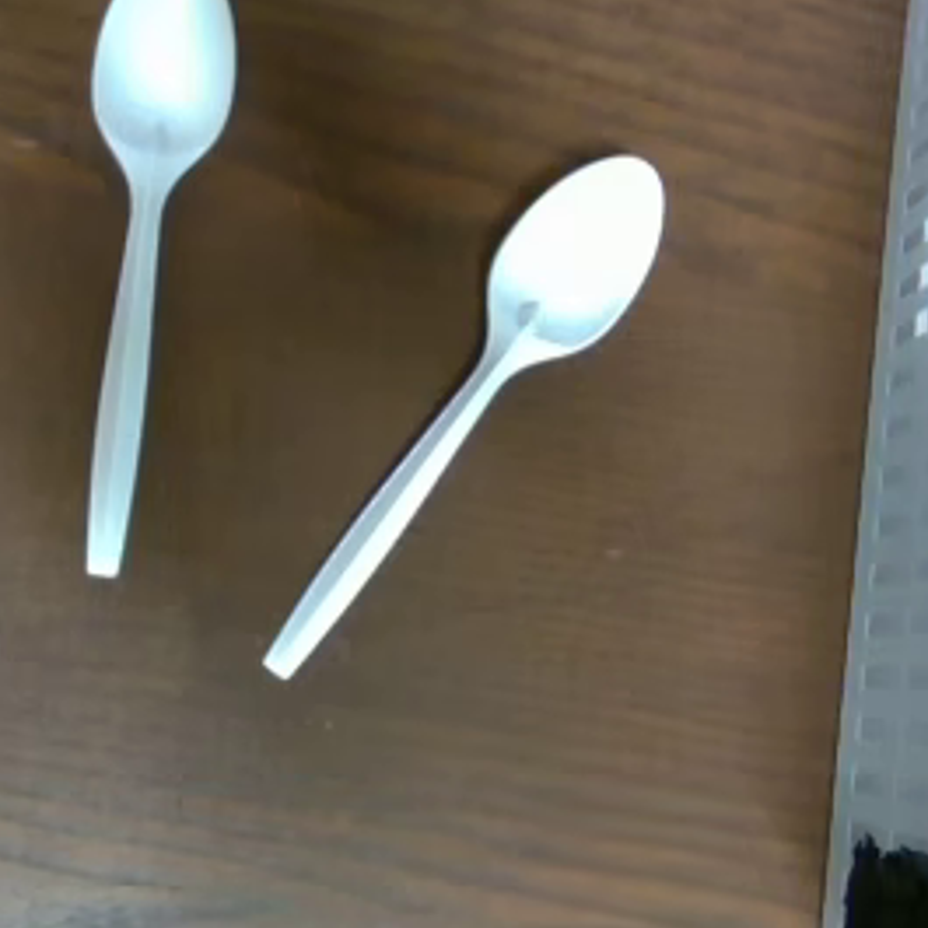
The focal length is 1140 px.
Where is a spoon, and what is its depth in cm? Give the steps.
Pixel: (579, 250)
Opposite edges: (271, 667), (647, 165)
Size in the image = √((647 − 271)² + (667 − 165)²) = 627 px
Actual size ≈ 16.9 cm
Distance from the camera = focal length × actual size / size in the image = 1140 × 16.9 / 627 = 30.7 cm
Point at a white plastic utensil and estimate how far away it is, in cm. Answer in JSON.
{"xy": [166, 57], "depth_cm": 30.1}
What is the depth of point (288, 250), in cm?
31.1
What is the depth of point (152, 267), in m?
0.303
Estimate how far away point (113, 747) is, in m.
0.289
